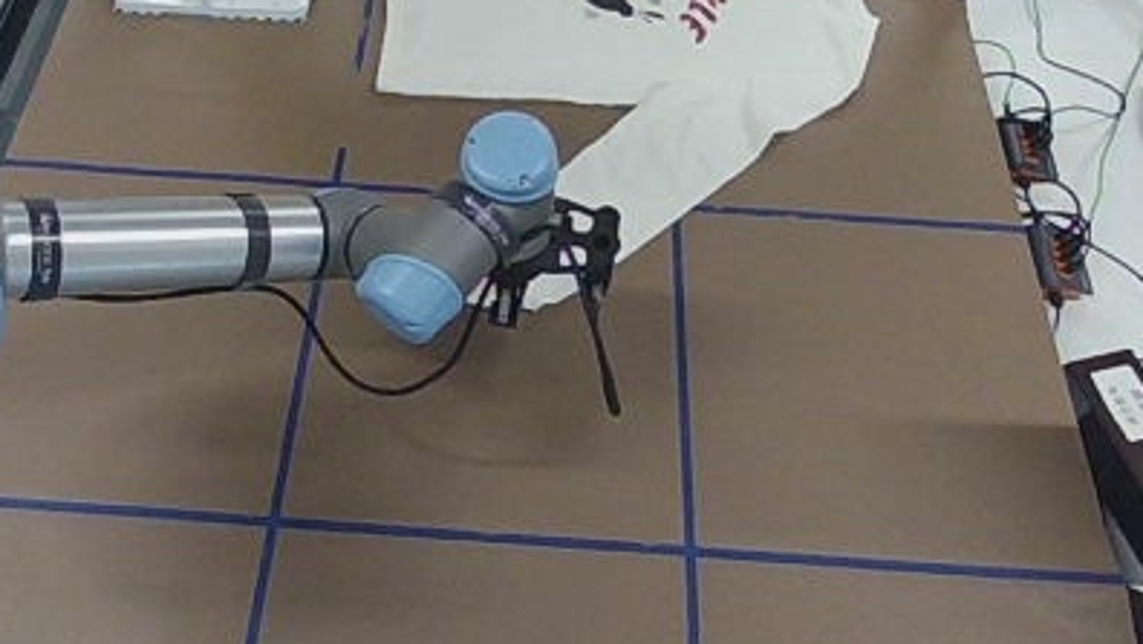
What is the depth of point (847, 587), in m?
0.992
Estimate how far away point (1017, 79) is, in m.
1.500
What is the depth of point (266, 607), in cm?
98.0
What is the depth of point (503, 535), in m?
1.018
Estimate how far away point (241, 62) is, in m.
1.367
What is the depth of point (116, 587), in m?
0.989
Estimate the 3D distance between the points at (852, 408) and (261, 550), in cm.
60.9
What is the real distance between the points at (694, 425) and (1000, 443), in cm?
30.7
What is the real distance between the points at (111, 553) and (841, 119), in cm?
96.1
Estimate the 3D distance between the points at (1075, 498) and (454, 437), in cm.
61.1
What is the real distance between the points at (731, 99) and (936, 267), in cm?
31.1
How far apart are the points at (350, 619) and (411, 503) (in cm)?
12.0
